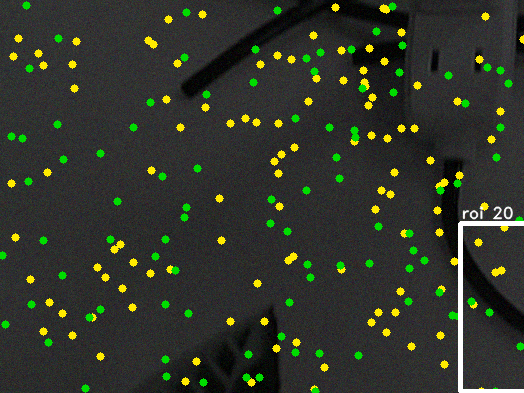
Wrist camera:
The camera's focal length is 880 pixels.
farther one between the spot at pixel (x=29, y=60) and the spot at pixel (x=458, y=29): The spot at pixel (x=29, y=60)
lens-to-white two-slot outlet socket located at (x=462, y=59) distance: 9.4 inches
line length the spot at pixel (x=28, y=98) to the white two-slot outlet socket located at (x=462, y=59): 5.2 inches
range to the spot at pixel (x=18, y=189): 10.1 inches
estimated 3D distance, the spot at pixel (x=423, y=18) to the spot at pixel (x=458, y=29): 0.4 inches
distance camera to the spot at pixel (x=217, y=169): 10.0 inches
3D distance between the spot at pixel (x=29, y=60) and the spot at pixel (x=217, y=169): 3.0 inches
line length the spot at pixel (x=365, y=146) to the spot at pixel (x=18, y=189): 3.9 inches
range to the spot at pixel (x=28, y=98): 10.9 inches
